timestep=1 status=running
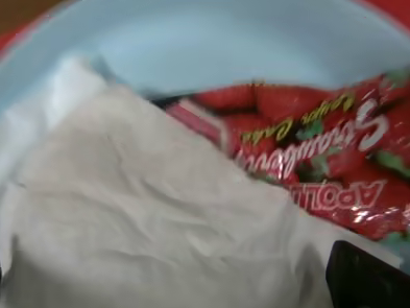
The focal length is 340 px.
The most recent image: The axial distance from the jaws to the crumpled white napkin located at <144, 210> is 0.4 in.
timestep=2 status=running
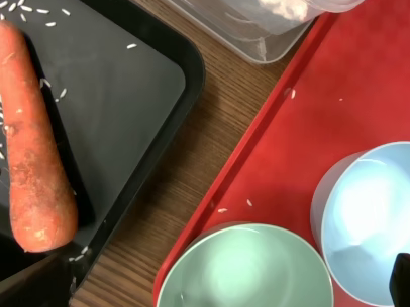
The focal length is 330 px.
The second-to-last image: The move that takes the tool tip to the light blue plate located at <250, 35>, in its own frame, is 1.3 in right, 2.0 in up and 2.4 in forward.
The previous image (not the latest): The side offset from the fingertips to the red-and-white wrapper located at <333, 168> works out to 2.1 in right.
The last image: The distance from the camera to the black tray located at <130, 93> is 9.3 in.
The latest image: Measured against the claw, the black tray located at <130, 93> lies left.
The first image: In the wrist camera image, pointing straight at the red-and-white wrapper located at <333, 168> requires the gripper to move up.
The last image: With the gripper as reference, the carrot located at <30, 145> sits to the left.
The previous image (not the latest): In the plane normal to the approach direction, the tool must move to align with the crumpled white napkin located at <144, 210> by 0.2 in left and 0.4 in up.
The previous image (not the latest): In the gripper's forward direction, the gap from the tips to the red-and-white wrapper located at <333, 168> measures 0.8 in.
